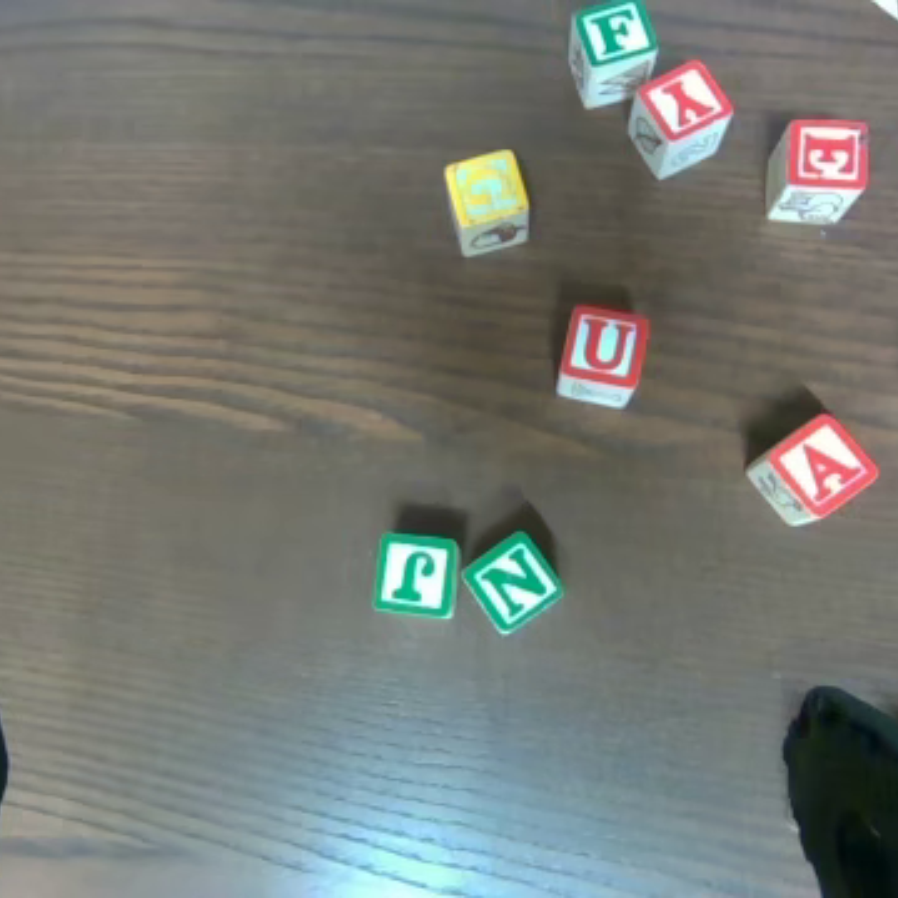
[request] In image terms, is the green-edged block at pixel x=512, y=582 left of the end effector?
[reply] No.
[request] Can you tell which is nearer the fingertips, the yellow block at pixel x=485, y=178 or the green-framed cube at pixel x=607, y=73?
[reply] yellow block
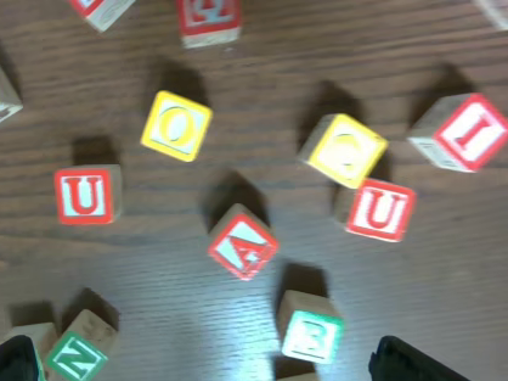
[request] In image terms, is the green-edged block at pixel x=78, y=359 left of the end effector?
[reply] Yes.
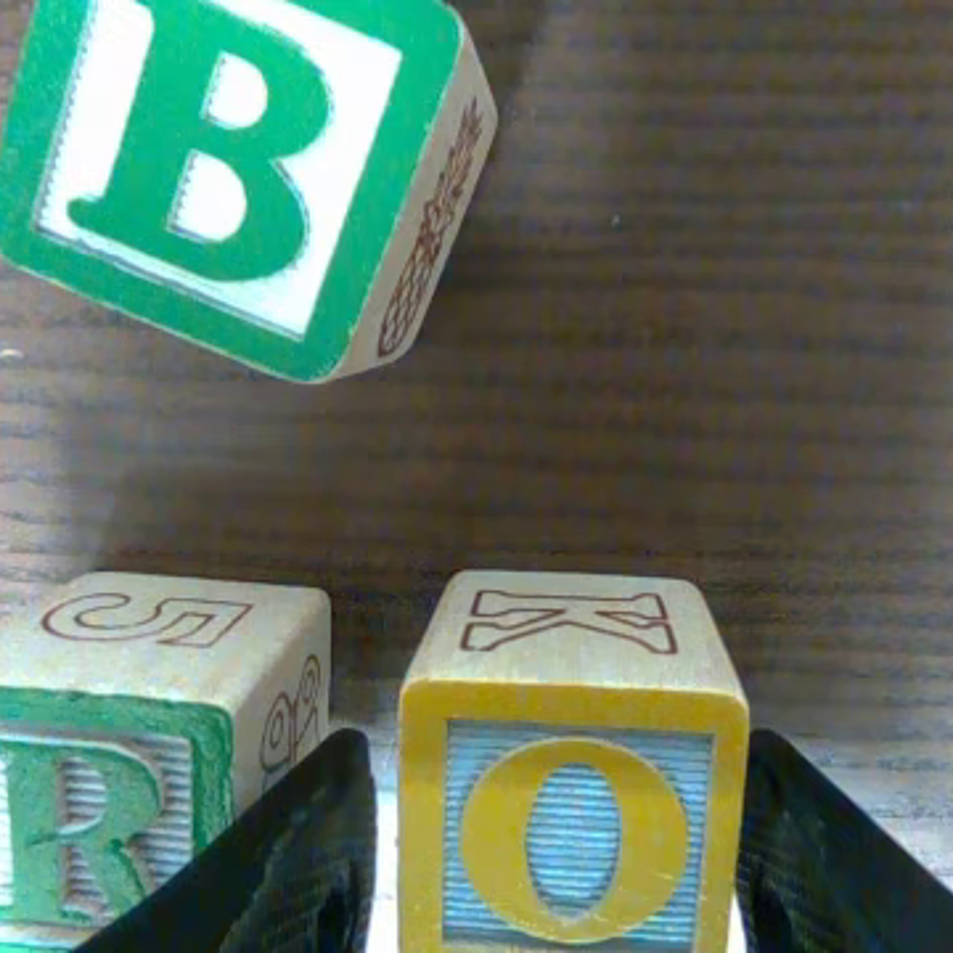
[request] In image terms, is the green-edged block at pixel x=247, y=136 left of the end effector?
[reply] Yes.
